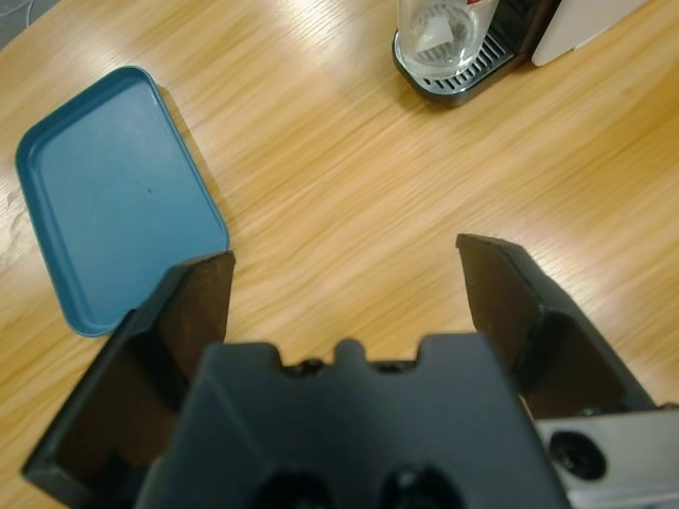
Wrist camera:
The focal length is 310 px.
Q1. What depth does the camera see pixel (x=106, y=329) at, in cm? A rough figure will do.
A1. Roughly 28 cm.

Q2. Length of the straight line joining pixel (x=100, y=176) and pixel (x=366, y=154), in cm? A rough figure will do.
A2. Roughly 26 cm.

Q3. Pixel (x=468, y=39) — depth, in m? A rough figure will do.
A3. Roughly 0.21 m.

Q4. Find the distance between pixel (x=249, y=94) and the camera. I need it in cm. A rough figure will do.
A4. Roughly 30 cm.

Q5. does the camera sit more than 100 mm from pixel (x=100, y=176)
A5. Yes.

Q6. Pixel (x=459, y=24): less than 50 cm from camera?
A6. Yes.

